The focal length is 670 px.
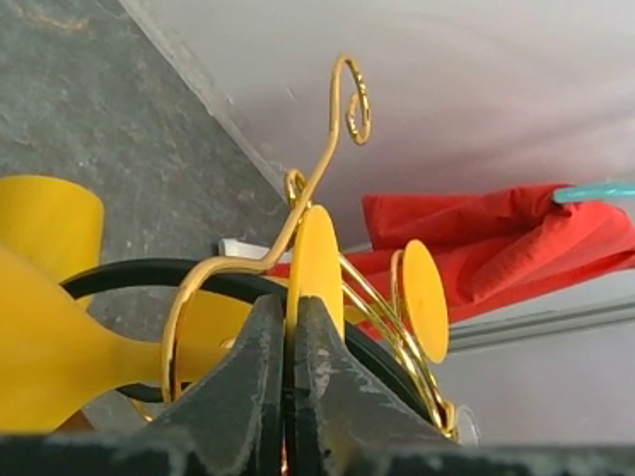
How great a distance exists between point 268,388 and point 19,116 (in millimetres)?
475

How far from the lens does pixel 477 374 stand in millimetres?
1102

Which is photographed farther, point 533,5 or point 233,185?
point 233,185

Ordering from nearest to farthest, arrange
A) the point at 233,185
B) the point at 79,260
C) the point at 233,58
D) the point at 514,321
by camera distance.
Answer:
the point at 79,260 < the point at 233,58 < the point at 233,185 < the point at 514,321

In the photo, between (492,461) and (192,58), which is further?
(192,58)

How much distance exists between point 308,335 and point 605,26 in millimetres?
623

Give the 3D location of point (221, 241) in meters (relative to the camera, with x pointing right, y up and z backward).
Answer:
(-0.098, -0.003, -0.673)

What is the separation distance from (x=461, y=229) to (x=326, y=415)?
21.53 inches

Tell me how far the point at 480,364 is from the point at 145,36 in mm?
751

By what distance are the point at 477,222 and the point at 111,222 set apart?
32.0 centimetres

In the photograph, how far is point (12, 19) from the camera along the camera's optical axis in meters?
0.514

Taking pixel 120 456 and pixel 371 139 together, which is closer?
pixel 120 456

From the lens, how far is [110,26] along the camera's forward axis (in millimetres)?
620

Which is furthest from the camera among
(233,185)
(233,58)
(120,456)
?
(233,185)

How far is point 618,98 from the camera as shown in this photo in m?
0.695

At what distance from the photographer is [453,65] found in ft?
2.233

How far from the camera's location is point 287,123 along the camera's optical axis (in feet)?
2.490

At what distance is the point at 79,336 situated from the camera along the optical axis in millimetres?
168

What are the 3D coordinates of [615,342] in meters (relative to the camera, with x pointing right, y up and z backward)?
(0.451, -0.158, -1.021)

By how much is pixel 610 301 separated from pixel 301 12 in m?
0.686

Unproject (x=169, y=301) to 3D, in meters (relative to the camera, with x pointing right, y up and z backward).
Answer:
(-0.135, -0.058, -0.608)

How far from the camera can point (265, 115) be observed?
0.750 meters

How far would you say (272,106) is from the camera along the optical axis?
74.0 centimetres
